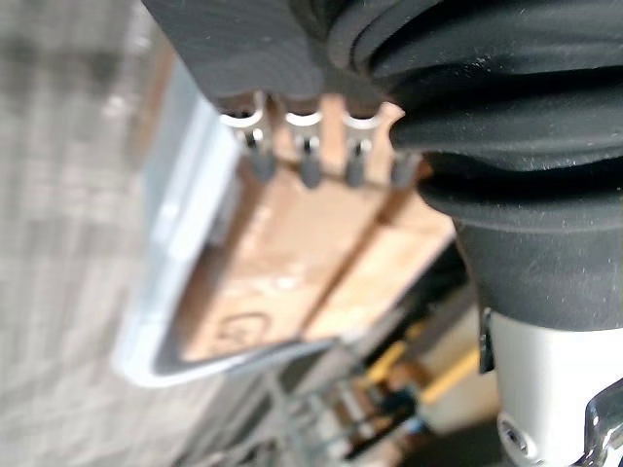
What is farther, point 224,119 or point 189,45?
point 224,119

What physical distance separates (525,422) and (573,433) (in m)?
0.018

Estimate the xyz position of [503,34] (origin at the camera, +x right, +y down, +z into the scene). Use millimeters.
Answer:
(28, -31, 44)

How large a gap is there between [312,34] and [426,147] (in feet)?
0.116

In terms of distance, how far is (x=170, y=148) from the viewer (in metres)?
0.185

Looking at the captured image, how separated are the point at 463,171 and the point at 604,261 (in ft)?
0.133

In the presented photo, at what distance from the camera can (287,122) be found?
0.326 feet

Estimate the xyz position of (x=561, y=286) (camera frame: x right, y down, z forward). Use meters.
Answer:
(0.056, 0.010, 0.069)

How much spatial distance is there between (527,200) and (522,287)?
2.7cm

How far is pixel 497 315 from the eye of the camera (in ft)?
0.277

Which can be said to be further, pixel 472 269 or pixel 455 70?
pixel 472 269

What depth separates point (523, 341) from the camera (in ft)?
0.264

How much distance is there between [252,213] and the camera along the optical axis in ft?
0.702

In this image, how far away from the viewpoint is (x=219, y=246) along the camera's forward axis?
0.793 ft

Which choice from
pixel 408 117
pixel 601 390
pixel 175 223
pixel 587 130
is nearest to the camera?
pixel 587 130

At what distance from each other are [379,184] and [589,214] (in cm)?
21.0

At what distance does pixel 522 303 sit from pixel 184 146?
0.184m

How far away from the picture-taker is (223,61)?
0.241ft

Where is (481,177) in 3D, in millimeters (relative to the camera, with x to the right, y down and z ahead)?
(36, -14, 65)

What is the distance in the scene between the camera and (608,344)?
0.082 metres

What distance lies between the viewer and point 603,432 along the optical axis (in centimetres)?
10.1

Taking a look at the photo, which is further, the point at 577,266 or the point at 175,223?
the point at 175,223

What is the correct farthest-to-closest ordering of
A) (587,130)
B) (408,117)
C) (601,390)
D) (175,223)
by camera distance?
1. (175,223)
2. (601,390)
3. (408,117)
4. (587,130)
